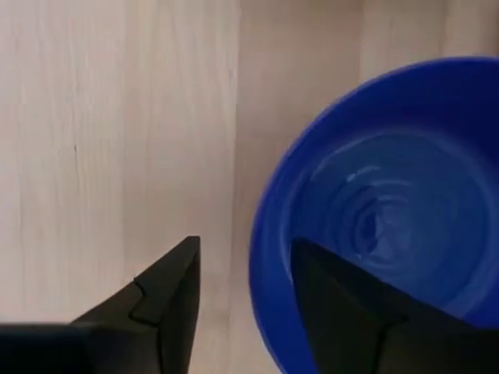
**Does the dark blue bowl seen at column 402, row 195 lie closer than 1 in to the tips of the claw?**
No.

